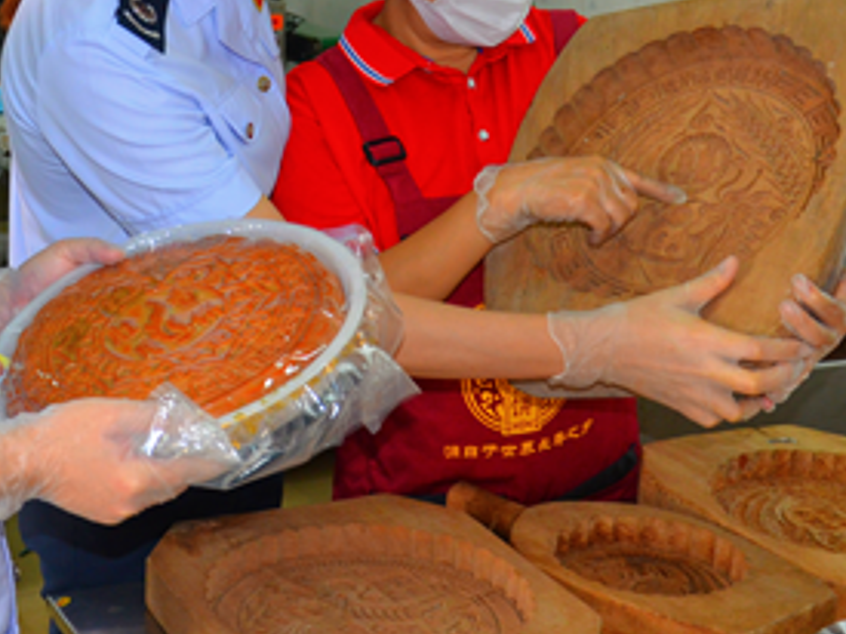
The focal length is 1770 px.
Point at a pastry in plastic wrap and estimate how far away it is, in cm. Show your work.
Pixel: (183, 327)
Opposite edges: (16, 358), (343, 296)
Span in pixels = sqrt((343 - 16)**2 + (358 - 296)**2) = 333 px
Physical span ~ 28.4 cm
Depth = focal length * physical span / span in pixels = 1770 * 28.4 / 333 = 151.0 cm
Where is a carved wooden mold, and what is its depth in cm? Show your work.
Pixel: (361, 617)
Opposite edges: (149, 604), (598, 629)
Span in pixels = sqrt((598 - 149)**2 + (629 - 604)**2) = 450 px
Physical span ~ 39.6 cm
Depth = focal length * physical span / span in pixels = 1770 * 39.6 / 450 = 155.8 cm
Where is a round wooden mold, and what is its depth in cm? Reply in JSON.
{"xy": [712, 146], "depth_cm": 174.9}
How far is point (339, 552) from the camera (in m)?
1.690
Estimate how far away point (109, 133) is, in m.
1.735
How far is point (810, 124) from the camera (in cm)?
163.8
